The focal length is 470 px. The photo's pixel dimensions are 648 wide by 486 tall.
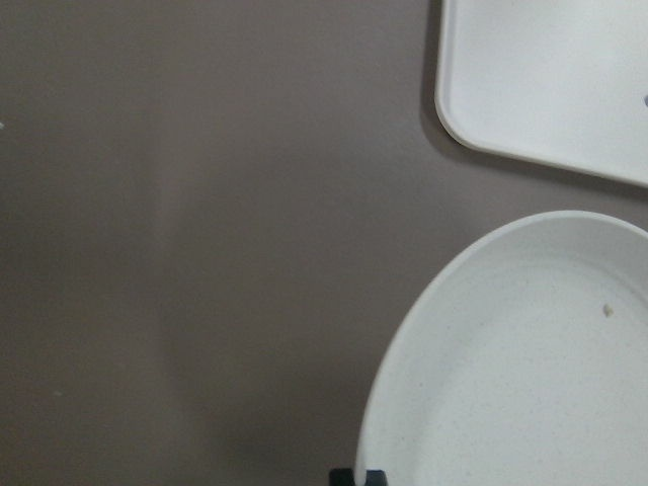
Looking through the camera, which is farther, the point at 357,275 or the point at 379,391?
the point at 357,275

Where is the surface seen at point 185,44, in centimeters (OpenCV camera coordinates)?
(-8.5, -12.3, 28.7)

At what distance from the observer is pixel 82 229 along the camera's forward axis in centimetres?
25.4

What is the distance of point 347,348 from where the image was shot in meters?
0.282

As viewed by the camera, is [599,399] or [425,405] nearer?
[425,405]

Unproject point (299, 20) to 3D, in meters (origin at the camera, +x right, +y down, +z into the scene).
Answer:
(-0.017, -0.149, 0.311)

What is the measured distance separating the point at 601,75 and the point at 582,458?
1.015 ft

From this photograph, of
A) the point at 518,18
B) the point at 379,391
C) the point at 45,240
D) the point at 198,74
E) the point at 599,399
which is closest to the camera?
the point at 379,391

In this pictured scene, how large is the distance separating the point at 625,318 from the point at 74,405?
26.5cm

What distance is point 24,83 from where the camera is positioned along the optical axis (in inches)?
10.18

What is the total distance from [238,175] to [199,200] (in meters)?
0.028

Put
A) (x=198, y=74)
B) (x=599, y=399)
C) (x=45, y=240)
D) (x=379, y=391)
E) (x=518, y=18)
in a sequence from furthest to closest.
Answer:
1. (x=518, y=18)
2. (x=198, y=74)
3. (x=45, y=240)
4. (x=599, y=399)
5. (x=379, y=391)

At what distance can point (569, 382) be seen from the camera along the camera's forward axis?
0.637 feet

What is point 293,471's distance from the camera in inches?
10.29

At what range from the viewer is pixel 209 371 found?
25.9 centimetres

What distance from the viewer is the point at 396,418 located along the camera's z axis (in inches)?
6.72

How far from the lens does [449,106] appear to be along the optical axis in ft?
1.077

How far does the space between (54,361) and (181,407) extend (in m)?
0.068

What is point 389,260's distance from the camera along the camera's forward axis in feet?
0.979

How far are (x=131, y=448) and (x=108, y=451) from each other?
1.1cm

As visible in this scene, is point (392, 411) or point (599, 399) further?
point (599, 399)

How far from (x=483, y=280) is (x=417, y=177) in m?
0.142

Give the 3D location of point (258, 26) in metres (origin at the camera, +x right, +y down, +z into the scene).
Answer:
(-0.042, -0.141, 0.302)
